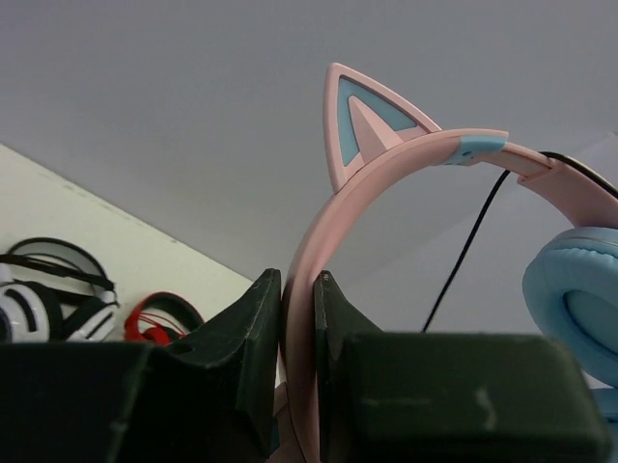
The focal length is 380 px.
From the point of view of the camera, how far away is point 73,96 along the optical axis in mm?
579

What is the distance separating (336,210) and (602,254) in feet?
0.381

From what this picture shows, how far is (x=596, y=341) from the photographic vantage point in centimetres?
17.5

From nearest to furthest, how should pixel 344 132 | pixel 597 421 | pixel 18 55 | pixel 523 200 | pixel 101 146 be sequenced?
pixel 597 421 → pixel 344 132 → pixel 18 55 → pixel 101 146 → pixel 523 200

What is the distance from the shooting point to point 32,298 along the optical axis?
0.425 meters

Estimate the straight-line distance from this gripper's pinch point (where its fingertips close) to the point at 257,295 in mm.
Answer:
39

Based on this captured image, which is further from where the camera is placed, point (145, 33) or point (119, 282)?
point (119, 282)

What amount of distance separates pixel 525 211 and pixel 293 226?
0.543 meters

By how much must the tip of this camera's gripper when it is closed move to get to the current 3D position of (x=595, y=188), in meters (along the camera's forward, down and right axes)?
(0.007, -0.036, 0.125)

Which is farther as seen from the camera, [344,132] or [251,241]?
[251,241]

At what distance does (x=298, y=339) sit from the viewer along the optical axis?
12.1 cm

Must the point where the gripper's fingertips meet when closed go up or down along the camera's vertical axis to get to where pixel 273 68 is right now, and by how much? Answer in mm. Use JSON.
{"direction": "up", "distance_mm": 289}

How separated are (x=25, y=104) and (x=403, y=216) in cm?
76.2

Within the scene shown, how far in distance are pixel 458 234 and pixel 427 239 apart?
7.8cm

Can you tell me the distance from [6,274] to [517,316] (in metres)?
0.881

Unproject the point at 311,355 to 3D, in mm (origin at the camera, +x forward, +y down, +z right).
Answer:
(121, 38, 0)

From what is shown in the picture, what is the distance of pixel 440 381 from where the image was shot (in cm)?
3.2

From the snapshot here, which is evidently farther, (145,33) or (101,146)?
(101,146)

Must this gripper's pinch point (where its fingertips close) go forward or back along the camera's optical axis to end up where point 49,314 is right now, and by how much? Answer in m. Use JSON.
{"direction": "forward", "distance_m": 0.281}

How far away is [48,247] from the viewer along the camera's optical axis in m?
0.549

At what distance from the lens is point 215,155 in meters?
0.704

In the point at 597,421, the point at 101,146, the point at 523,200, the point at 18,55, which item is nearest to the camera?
the point at 597,421

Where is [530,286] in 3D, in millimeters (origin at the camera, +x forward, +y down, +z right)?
(190, 26, 111)

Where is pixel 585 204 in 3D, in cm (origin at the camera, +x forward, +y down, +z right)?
(16.3, -1.4, 12.0)

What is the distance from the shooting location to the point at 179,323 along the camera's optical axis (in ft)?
2.309

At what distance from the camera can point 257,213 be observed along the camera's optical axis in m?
0.826

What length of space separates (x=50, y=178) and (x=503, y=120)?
871 millimetres
